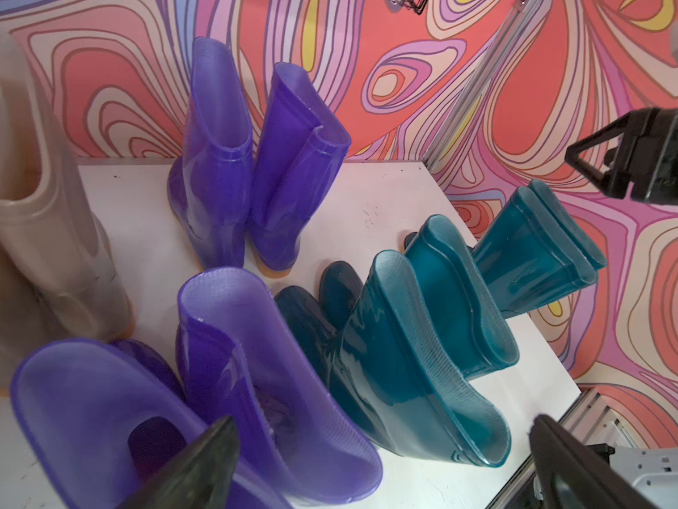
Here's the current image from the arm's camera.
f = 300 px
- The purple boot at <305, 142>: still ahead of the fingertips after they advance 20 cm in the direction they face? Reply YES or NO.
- YES
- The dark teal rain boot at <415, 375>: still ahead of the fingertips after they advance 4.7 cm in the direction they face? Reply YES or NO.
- YES
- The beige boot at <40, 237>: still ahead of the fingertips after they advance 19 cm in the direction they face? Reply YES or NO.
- NO
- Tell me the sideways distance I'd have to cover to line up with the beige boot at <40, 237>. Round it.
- left by 9 in
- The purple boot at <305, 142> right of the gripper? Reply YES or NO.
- NO
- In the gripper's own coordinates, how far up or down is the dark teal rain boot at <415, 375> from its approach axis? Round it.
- down by 3 in
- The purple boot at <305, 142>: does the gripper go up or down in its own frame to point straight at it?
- up
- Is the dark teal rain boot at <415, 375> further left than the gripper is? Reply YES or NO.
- NO
